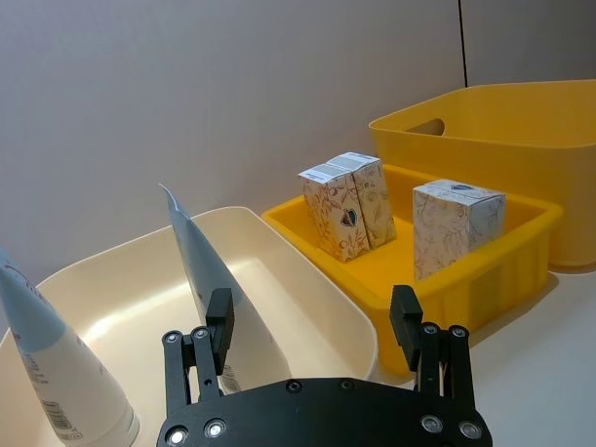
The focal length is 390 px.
Input: depth of the spot at pixel (210, 73)
Report lengths in mm. No need to be exact. Number only.
Output: 435
Input: In terms of depth, which comes first from the camera: the spot at pixel (77, 99) or the spot at pixel (422, 192)?
Output: spot at pixel (422, 192)
Input: What is the true 3D distance from the spot at pixel (326, 151) to the spot at pixel (77, 99)? Report lengths in mm. No need to be exact. Number only.
Output: 294
Input: What's the camera's distance to the spot at pixel (444, 170)? Report lengths in mm. No need to be exact. Number only.
Output: 398
Input: Between the spot at pixel (537, 31) and the spot at pixel (326, 151), what's closest to the camera?
Output: spot at pixel (326, 151)
Input: Depth reading at the spot at pixel (506, 152)? Report lengths in mm. No need to be exact. Number only.
Output: 319
Input: What is the true 3D distance from the spot at pixel (422, 192) to the spot at pixel (444, 170)? Report lengths in mm. No need to be exact. Number only.
Output: 116
